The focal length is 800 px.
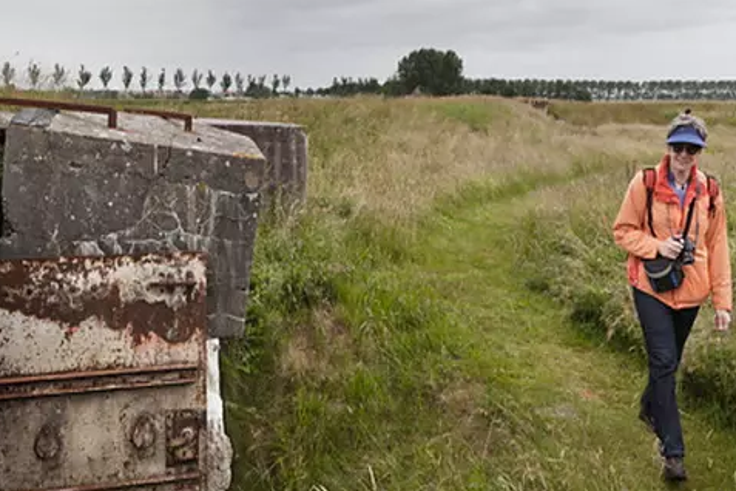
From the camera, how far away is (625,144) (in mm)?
22186

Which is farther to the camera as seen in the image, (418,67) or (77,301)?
(418,67)

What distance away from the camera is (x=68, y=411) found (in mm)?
3322

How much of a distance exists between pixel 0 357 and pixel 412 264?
17.6ft

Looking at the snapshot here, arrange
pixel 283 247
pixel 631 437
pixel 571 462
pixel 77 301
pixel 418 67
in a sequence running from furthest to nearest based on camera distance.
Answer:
pixel 418 67, pixel 283 247, pixel 631 437, pixel 571 462, pixel 77 301

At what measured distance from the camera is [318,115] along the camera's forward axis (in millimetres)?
16327

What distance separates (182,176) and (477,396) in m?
2.44

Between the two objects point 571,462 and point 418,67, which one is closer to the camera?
point 571,462

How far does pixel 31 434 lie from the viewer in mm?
3257

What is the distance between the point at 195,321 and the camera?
3524 mm

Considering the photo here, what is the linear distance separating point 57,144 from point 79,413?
3.81 feet

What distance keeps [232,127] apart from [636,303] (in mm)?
5037

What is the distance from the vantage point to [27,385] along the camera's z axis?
10.5ft

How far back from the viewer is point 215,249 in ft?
12.5

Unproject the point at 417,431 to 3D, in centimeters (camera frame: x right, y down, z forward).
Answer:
(28, 108, 468)

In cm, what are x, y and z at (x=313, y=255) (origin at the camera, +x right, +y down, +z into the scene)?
(-46, 8, 669)

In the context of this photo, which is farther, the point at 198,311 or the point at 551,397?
the point at 551,397

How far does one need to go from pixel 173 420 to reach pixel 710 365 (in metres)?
3.56

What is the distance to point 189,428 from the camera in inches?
140

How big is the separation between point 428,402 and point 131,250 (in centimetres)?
224

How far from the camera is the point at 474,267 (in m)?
8.51

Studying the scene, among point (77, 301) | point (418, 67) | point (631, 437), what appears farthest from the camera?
point (418, 67)

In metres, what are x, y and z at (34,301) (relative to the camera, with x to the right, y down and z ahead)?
(-1.38, 0.23, 3.20)
